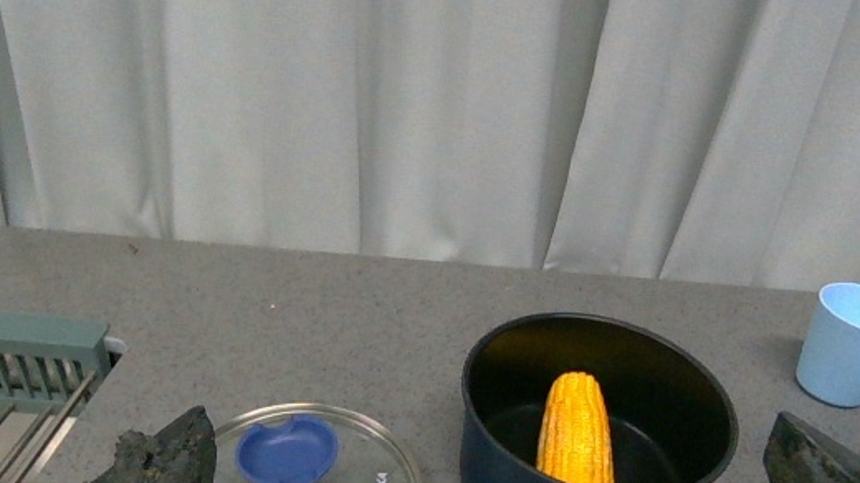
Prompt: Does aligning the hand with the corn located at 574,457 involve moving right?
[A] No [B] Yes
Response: B

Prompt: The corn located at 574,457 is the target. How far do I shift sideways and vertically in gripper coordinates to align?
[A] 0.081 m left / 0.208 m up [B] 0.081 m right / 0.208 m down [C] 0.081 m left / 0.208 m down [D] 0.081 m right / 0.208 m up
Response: B

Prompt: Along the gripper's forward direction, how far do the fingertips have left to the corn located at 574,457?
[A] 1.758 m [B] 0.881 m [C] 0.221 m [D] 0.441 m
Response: C

